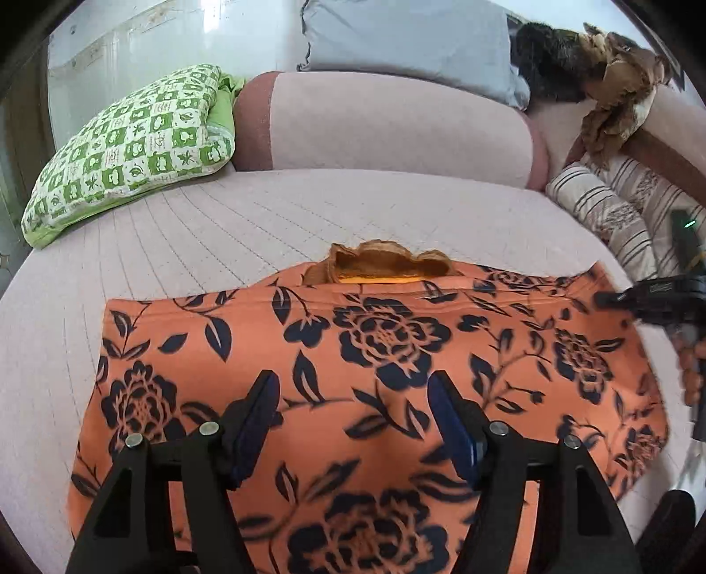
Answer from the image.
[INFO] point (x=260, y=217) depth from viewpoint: 32.7 centimetres
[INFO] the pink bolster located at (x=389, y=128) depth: 48.2 centimetres
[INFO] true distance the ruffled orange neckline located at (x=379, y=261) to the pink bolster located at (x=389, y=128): 39.4 centimetres
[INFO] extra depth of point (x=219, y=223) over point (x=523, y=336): 13.8 centimetres
